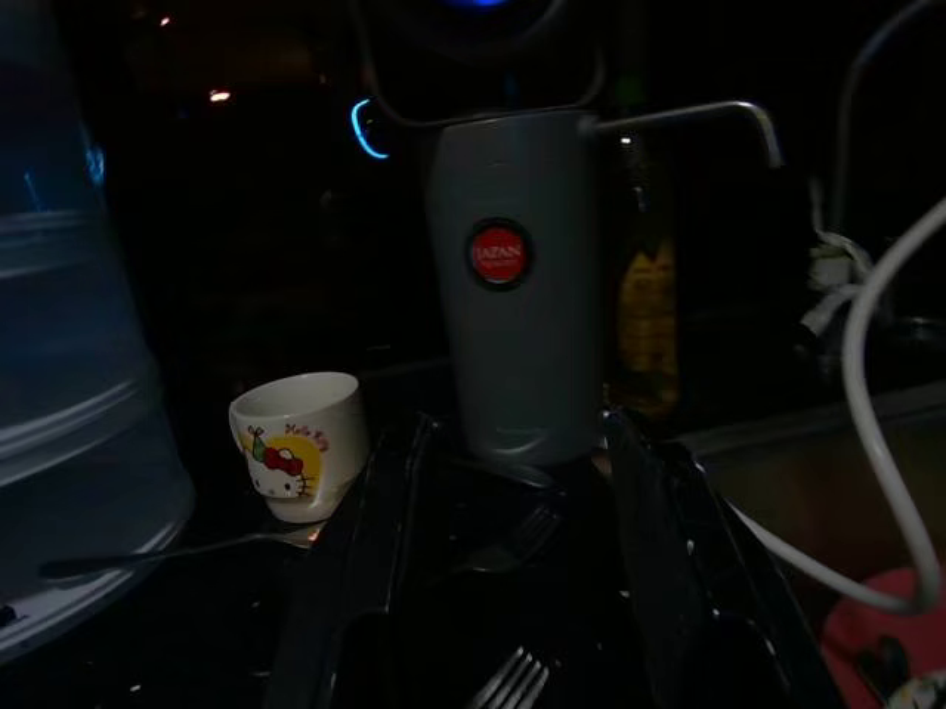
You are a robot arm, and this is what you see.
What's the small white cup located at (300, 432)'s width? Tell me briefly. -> Probably around 78 mm.
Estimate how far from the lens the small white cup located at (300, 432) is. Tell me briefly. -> 373 mm, roughly.
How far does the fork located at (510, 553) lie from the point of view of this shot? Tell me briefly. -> Somewhere near 344 mm.
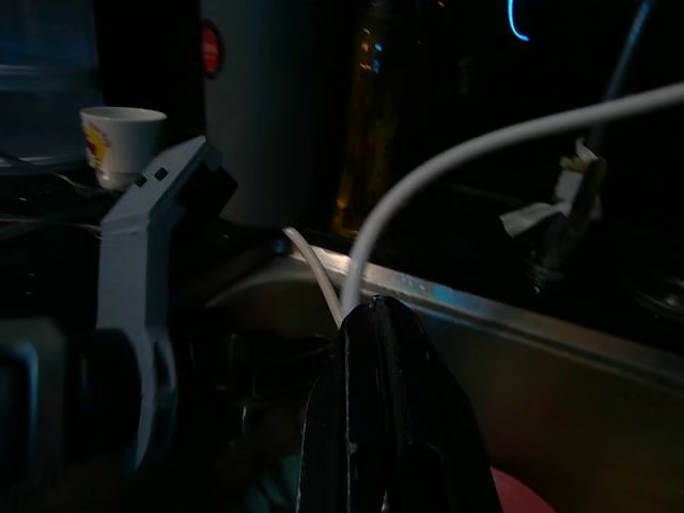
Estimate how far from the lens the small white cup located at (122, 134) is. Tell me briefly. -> 454 mm, roughly.
